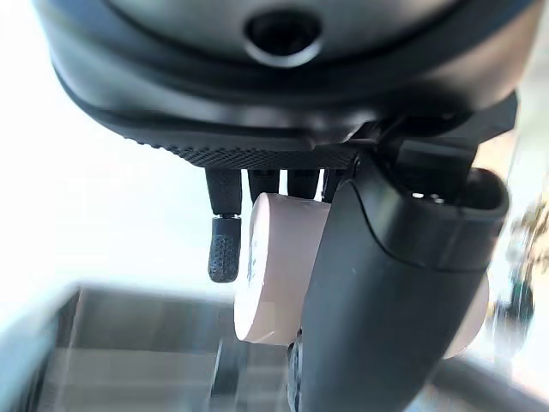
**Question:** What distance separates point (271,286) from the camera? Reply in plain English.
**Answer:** From the viewpoint of this photo, point (271,286) is 4.1in away.

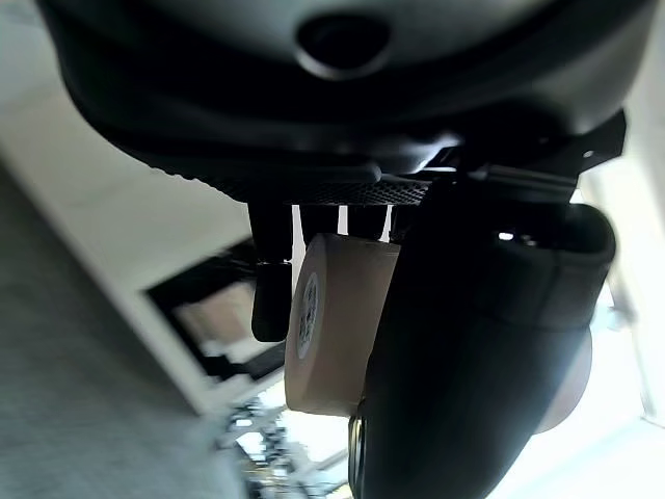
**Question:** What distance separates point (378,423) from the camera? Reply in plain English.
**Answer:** From the viewpoint of this photo, point (378,423) is 3.2in away.

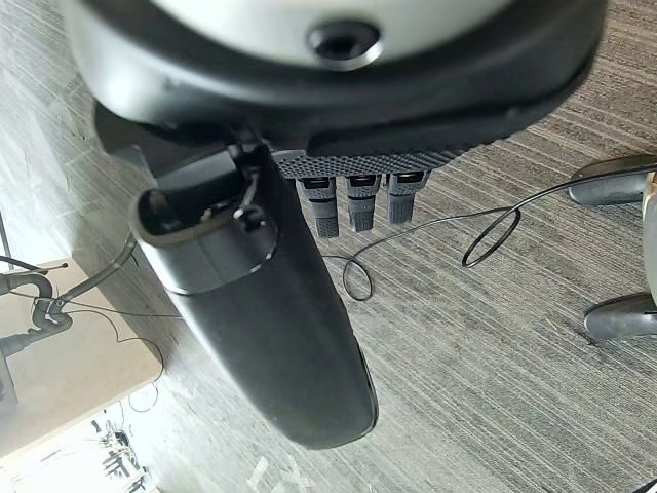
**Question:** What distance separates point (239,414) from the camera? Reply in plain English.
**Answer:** From the viewpoint of this photo, point (239,414) is 48.5in away.

